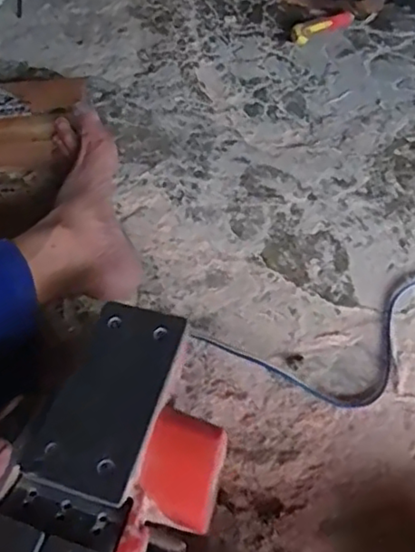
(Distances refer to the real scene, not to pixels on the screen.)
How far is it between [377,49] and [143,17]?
372mm

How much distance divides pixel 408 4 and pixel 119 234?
26.28 inches

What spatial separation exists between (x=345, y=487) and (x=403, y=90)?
557 mm

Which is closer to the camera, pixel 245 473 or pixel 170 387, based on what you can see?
pixel 170 387

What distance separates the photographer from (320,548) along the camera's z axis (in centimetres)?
56.7

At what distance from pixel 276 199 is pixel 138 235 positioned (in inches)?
6.95

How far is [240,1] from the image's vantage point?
3.311 feet

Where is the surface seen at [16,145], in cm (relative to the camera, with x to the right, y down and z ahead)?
(-23.9, -16.4, 73.3)

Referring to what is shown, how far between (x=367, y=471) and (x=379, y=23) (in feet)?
2.251

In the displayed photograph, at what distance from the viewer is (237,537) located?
569 mm

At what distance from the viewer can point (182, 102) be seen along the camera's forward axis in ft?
2.799

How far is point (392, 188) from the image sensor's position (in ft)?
2.544

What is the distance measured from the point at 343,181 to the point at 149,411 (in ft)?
1.431

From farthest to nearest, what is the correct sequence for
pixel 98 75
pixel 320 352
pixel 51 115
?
1. pixel 98 75
2. pixel 51 115
3. pixel 320 352

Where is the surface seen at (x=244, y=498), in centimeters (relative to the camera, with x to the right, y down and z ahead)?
(2.8, 18.7, 58.4)

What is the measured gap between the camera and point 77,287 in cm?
62.6

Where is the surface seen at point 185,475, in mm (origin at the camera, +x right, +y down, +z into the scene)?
(-18, 134, 458)

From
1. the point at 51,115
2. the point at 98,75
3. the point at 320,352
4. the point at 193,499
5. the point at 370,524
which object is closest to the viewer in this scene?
the point at 193,499

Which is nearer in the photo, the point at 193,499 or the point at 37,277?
the point at 193,499

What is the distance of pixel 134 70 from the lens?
906mm

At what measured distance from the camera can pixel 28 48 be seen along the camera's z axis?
3.031 ft

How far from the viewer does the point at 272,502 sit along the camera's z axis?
582mm

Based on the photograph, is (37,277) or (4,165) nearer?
(37,277)
